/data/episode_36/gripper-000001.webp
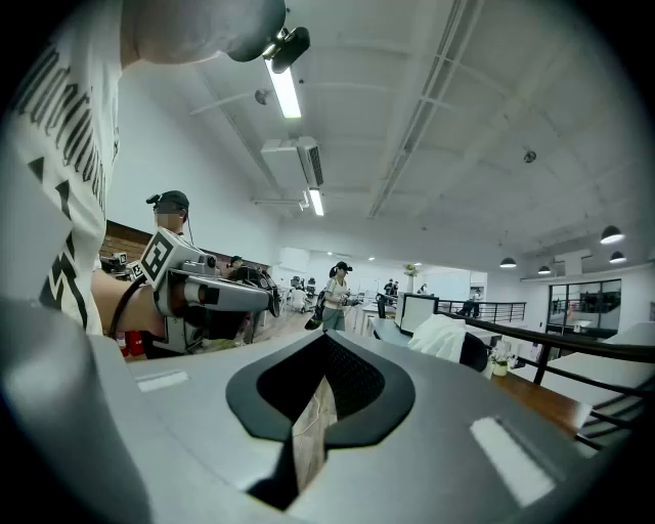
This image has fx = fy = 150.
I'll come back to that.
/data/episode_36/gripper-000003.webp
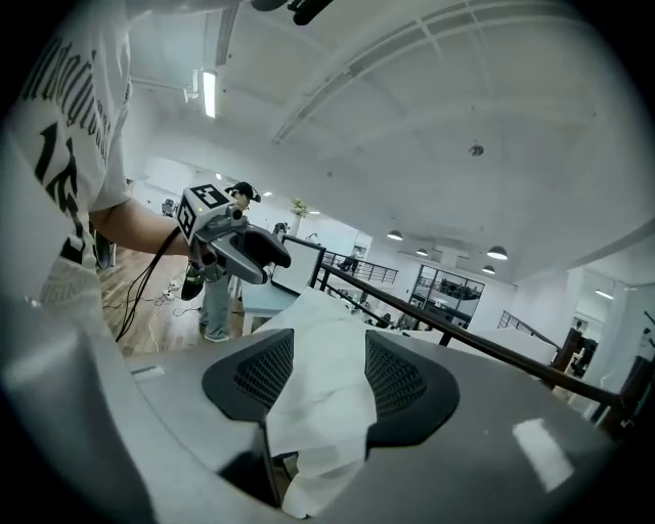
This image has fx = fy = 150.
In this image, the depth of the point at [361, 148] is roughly 10 feet.
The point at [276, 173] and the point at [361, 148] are 7 feet apart.
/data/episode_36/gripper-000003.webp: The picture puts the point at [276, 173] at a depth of 12 feet.
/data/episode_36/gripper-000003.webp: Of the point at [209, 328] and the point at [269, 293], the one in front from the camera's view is the point at [269, 293].
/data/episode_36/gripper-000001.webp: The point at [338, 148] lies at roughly 8 feet from the camera.
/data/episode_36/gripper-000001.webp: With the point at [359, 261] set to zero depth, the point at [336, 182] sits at -7 feet.
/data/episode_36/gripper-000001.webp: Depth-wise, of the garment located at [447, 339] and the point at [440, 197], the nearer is the garment located at [447, 339].
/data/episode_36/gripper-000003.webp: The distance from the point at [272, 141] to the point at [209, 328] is 13 feet.
